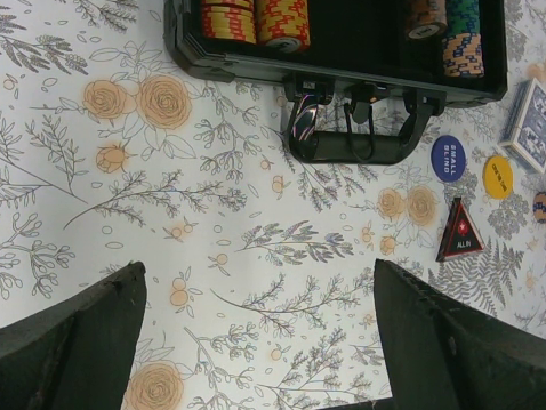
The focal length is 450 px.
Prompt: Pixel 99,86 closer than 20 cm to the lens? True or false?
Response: false

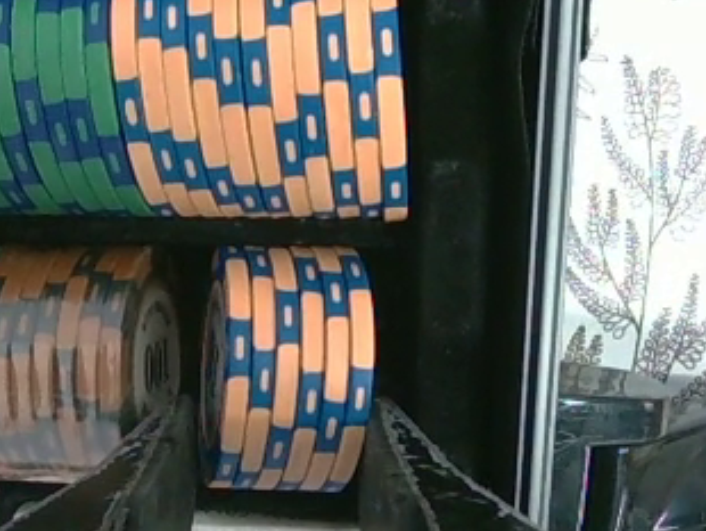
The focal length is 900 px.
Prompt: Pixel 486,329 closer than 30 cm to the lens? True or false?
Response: true

